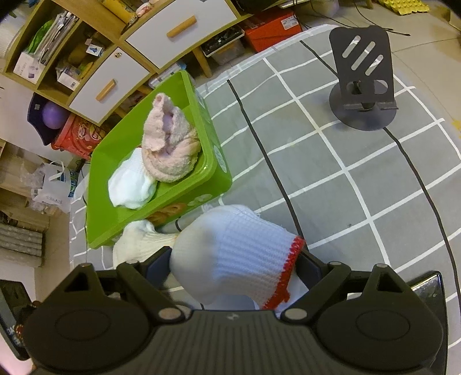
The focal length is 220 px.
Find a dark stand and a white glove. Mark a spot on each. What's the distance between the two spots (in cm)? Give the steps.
Dark stand: pixel (361, 84), depth: about 15.3 cm
White glove: pixel (230, 254), depth: about 10.9 cm
Gap across the image: about 18.4 cm
Depth gap = 15.3 - 10.9 = 4.4 cm
Total distance = sqrt(gap across the image^2 + depth gap^2) = sqrt(18.4^2 + 4.4^2) = 18.9 cm
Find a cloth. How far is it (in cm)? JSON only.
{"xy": [345, 187], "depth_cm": 19.5}
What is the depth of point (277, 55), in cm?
27.9
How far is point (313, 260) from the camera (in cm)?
10.1
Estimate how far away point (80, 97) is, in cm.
66.6
